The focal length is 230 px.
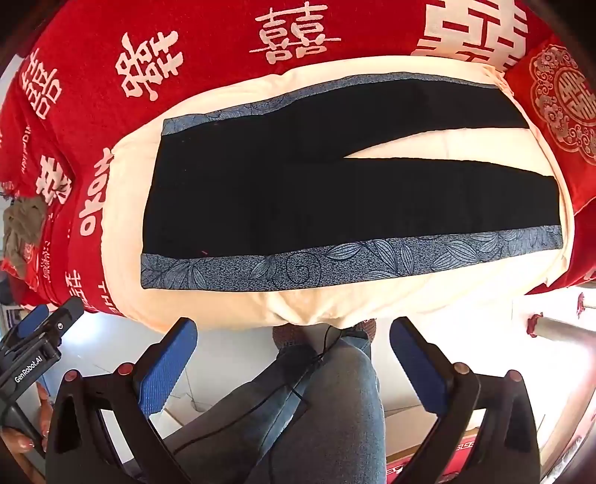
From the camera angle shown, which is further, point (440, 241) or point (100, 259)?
point (100, 259)

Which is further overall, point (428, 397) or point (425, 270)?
point (425, 270)

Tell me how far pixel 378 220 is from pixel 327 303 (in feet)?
0.484

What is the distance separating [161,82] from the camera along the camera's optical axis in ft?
1.162

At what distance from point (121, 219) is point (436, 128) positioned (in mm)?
651

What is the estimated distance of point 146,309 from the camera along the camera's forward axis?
1.340ft

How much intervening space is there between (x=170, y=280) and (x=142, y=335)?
2.911 ft

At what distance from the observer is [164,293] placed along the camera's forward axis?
38.1 cm

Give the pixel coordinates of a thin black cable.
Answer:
(293, 390)

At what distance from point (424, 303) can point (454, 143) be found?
0.270m

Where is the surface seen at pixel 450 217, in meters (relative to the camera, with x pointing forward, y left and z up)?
(0.264, -0.221, 0.051)

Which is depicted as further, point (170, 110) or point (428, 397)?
point (170, 110)

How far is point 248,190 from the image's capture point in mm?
347

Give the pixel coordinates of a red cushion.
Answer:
(559, 96)

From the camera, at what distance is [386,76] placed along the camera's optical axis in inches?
12.59

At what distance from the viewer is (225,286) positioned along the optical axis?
1.092 feet

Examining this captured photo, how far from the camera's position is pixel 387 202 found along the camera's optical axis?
28.2cm

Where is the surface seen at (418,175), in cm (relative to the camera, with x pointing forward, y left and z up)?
(27.5, -17.6, 11.0)

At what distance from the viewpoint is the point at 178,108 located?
43.3 cm
